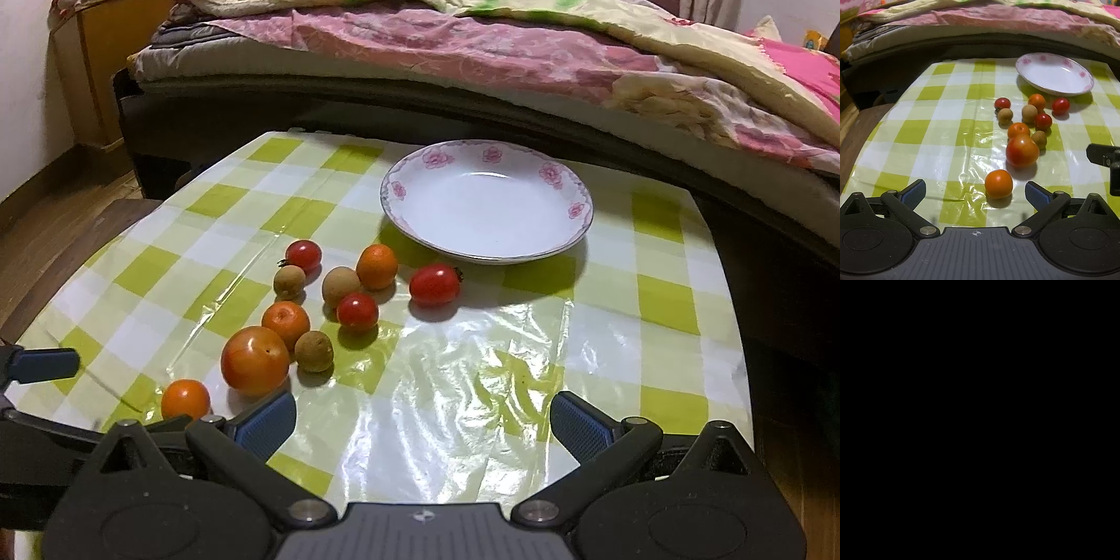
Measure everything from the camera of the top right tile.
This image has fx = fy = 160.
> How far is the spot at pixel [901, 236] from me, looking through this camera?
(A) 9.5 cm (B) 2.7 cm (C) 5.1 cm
C
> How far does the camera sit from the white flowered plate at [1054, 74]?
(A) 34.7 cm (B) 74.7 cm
A
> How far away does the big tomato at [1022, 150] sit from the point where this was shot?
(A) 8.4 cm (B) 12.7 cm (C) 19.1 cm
C
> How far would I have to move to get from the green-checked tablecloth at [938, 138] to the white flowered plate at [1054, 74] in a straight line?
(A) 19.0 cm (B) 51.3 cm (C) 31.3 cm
C
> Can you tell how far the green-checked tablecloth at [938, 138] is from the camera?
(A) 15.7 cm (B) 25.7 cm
B
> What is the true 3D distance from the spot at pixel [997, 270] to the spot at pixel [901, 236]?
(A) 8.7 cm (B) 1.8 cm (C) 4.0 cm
C
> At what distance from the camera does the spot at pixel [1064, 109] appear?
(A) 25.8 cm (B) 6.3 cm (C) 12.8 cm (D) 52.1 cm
A
